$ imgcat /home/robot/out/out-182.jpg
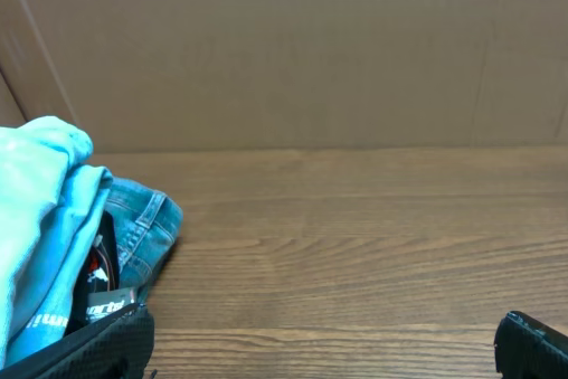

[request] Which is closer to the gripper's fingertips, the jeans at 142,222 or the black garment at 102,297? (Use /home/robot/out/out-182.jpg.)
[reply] The black garment.
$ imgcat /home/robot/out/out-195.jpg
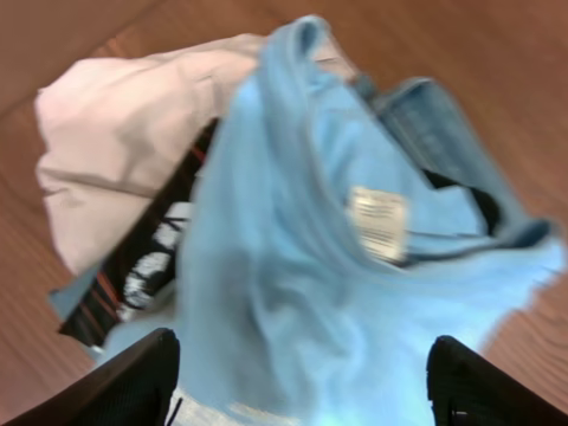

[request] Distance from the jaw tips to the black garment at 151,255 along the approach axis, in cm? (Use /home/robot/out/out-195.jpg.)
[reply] About 12cm.
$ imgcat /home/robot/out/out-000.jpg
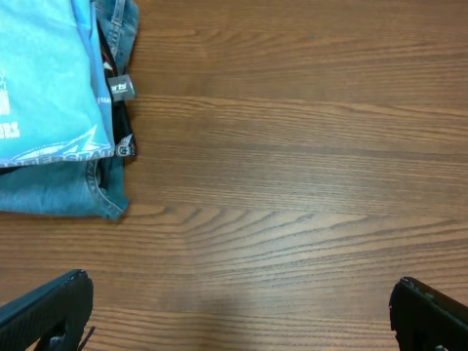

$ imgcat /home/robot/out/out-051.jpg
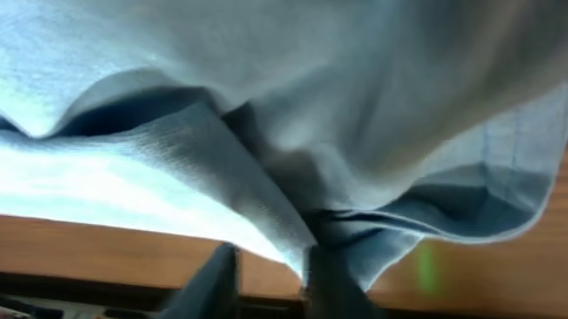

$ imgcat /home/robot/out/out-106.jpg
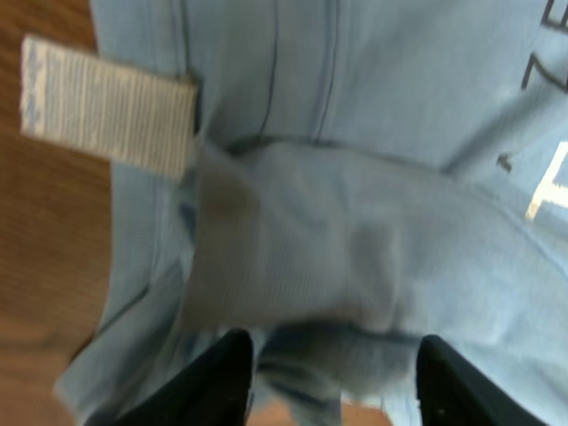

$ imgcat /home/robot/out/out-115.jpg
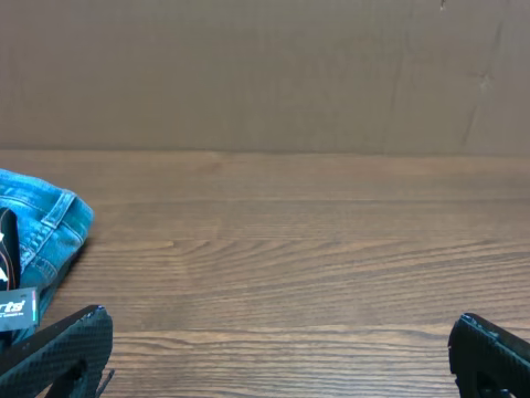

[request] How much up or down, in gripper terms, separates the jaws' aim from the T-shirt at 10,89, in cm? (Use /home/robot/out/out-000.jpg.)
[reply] The T-shirt at 10,89 is 2cm up.
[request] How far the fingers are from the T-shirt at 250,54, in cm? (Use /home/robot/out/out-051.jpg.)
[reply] The T-shirt at 250,54 is 5cm away.
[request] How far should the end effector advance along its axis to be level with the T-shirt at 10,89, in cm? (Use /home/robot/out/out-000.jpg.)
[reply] The T-shirt at 10,89 is 21cm ahead.
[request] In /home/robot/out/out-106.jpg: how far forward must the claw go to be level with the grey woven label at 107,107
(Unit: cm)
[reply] It's 4cm.
